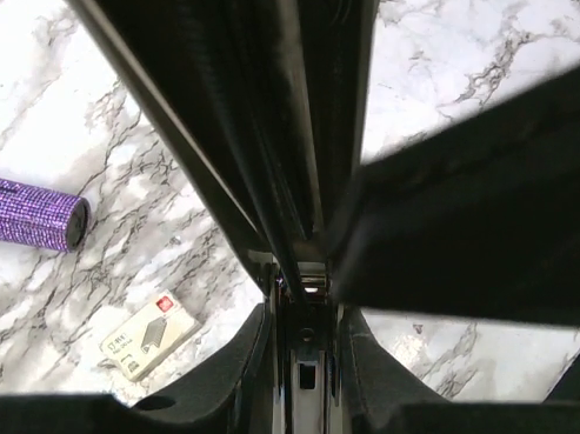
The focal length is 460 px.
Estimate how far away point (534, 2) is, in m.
0.409
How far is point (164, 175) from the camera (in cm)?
32.4
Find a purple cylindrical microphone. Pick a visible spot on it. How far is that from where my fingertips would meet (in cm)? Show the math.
Where the fingertips would meet: at (311, 313), depth ≈ 14.9 cm
Purple cylindrical microphone: at (7, 211), depth ≈ 27.0 cm
Forward = object depth - fingertip depth = 27.0 - 14.9 = 12.1 cm
Right of the fingertips ≈ -18.5 cm
Down from the fingertips ≈ -4.5 cm
Total distance = √(forward² + right² + down²) = √(12.1² + (-18.5)² + (-4.5)²) = 22.6 cm
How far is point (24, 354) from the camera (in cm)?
28.9
